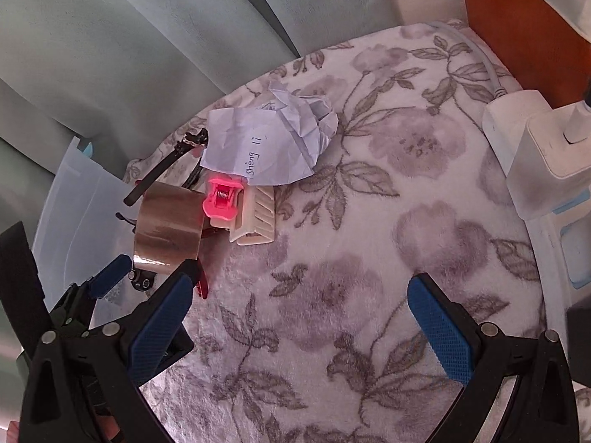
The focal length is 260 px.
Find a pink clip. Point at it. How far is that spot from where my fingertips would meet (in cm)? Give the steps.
Where the fingertips would meet: pixel (299, 268), depth ~ 12.9 cm
Pink clip: pixel (221, 199), depth ~ 20.0 cm
Ahead = object depth - fingertip depth = 20.0 - 12.9 = 7.1 cm
Right of the fingertips ~ -6.1 cm
Down from the fingertips ~ -3.4 cm
Distance = sqrt(ahead**2 + right**2 + down**2) = sqrt(7.1**2 + (-6.1)**2 + (-3.4)**2) = 10.0 cm
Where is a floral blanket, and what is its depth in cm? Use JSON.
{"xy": [313, 352], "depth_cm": 15.0}
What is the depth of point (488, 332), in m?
0.06
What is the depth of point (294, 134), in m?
0.17
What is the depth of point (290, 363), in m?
0.15
